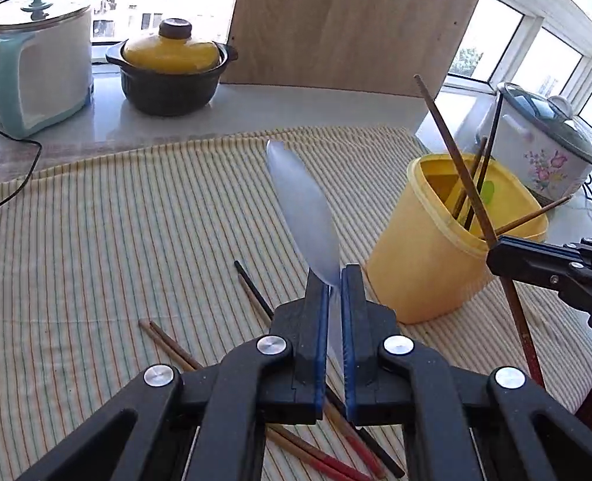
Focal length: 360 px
(1) Of the striped cloth at <68, 282> and the spot at <352, 161>, is the latter farther from the camera? True or false?
Solution: true
(2) is the spoon at <302, 211> further away than 300mm from cam
True or false?
Solution: false
(3) Camera-to-spot at <389, 89> range?
Solution: The depth is 743mm.
